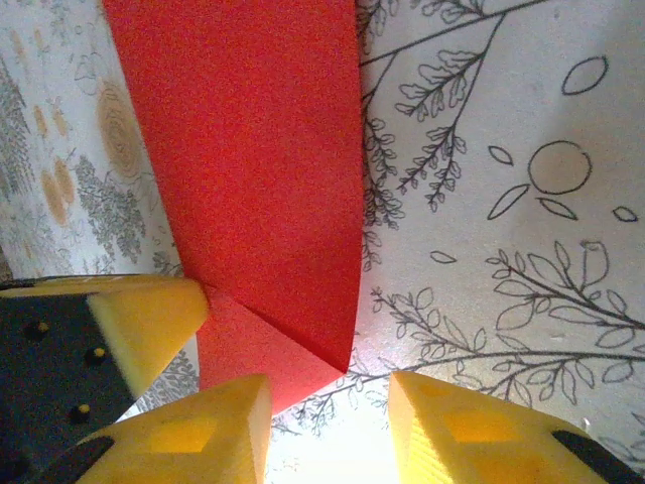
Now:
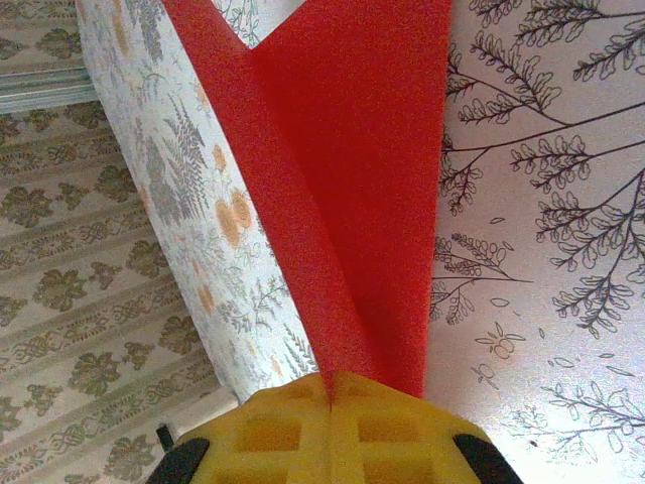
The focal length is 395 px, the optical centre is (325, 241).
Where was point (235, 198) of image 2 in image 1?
[58, 168]
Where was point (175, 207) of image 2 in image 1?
[4, 180]
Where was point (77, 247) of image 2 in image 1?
out of view
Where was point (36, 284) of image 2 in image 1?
out of view
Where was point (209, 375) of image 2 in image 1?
hidden
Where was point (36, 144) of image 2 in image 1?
out of view
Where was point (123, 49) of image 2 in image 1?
out of view
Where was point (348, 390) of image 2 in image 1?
on the gripper
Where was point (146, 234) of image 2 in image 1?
out of view
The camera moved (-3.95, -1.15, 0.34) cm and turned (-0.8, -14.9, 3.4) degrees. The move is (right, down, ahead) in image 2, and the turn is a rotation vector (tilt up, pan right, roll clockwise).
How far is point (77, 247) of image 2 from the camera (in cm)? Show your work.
In image 1: out of view, so can't triangulate
Depth by eye ~ 63.3 cm
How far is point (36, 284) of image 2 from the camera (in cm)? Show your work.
In image 1: out of view, so can't triangulate
Depth by eye ~ 59.9 cm
